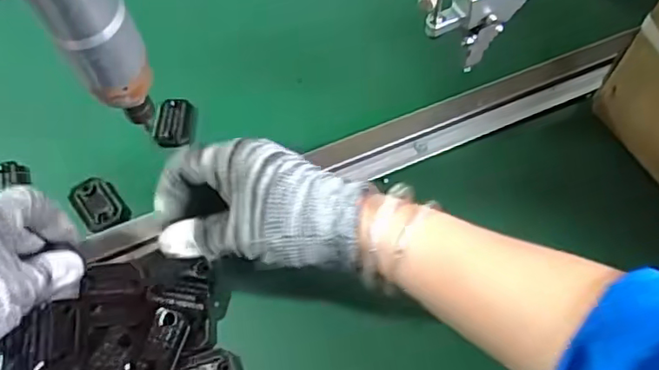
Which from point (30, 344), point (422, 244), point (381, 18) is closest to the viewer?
point (422, 244)

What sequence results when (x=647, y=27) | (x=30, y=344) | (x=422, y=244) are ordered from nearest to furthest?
(x=422, y=244), (x=30, y=344), (x=647, y=27)

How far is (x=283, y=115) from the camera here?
564mm

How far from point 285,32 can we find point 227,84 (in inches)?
2.86

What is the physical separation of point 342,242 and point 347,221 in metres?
0.012

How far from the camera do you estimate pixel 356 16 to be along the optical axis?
0.544 metres

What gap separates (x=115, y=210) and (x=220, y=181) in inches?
4.76

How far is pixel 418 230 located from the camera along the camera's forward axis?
299 millimetres

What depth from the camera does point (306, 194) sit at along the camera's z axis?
1.065 ft

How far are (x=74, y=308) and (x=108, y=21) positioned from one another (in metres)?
0.191

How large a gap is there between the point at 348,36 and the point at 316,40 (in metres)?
0.030

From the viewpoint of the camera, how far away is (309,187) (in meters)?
0.328

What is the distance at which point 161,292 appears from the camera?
1.294 ft

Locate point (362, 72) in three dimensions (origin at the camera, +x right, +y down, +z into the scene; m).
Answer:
(0.030, -0.103, 0.552)

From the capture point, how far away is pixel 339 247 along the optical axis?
320 millimetres

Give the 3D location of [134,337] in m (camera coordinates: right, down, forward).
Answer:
(-0.125, 0.097, 0.384)

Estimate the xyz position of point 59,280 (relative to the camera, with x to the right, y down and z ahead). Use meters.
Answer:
(-0.159, 0.056, 0.353)

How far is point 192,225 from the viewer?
0.352 meters

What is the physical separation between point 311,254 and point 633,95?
28.1 cm

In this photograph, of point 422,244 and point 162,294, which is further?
point 162,294

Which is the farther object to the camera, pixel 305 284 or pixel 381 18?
pixel 381 18

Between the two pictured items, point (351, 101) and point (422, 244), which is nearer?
point (422, 244)

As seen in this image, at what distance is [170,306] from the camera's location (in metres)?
0.389
